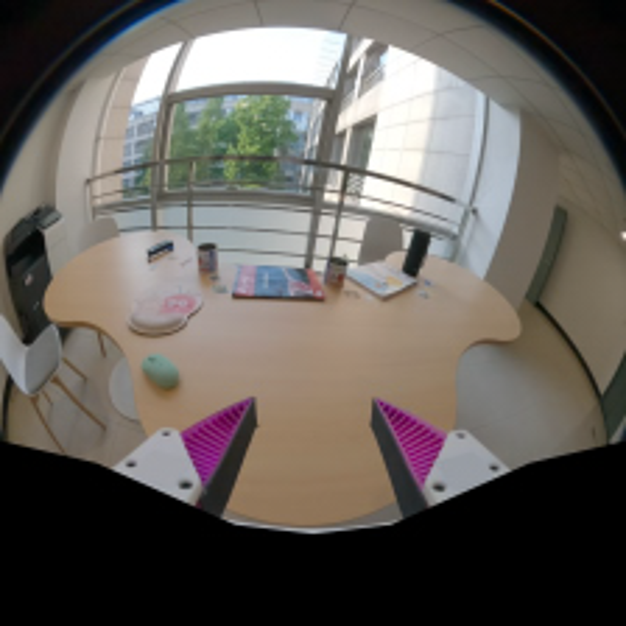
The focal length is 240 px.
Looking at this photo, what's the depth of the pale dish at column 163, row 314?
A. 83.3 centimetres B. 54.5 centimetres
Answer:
B.
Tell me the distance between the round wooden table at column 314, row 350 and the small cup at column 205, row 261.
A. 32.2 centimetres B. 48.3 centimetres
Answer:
B.
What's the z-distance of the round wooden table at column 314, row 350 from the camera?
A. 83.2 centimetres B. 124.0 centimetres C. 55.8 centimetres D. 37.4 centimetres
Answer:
C.
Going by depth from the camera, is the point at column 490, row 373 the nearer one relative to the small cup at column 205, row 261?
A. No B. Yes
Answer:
A.
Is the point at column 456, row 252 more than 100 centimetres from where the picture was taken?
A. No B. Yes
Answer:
B.
